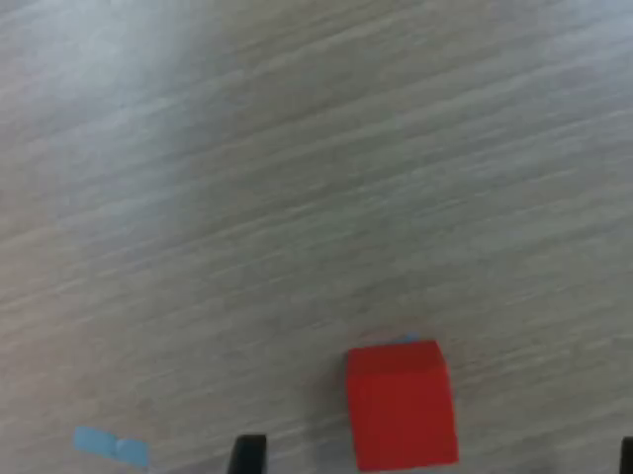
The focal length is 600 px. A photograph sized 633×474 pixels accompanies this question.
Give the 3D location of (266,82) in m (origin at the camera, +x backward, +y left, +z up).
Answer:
(-0.170, 0.014, 0.044)

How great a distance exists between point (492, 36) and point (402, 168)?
4.2 cm

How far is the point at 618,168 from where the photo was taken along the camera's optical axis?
0.165 m

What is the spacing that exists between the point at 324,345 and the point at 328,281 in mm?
19

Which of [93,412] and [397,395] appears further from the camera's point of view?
[93,412]

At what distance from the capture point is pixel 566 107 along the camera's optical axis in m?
0.165

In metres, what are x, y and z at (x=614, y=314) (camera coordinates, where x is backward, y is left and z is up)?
(-0.169, -0.083, -0.021)

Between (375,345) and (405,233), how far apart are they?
0.033m

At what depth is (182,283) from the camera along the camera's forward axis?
0.177 meters

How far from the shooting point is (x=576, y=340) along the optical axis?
17.0cm

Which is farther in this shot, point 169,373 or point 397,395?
point 169,373

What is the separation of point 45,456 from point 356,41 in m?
0.153

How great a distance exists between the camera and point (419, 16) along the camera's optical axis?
16.5cm

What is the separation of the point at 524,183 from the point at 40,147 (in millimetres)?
137

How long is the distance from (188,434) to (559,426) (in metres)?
0.107

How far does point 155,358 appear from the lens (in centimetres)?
17.9

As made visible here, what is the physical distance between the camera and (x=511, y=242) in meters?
0.169

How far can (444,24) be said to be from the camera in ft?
0.541

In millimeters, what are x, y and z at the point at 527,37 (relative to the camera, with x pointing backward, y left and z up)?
(-164, -57, 54)

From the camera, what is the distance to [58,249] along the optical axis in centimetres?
17.8
